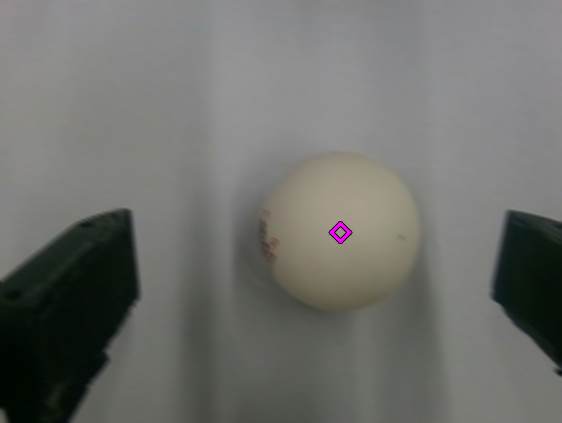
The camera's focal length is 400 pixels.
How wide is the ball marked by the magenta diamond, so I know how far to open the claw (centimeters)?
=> 3.8
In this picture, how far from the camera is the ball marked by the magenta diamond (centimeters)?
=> 9.0
